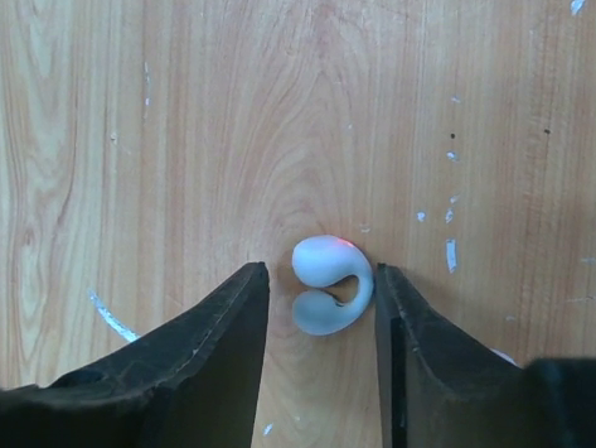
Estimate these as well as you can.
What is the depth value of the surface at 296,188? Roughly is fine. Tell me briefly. About 16 centimeters.
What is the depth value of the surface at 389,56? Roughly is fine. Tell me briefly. About 14 centimeters.
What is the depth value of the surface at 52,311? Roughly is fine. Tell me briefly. About 19 centimeters.
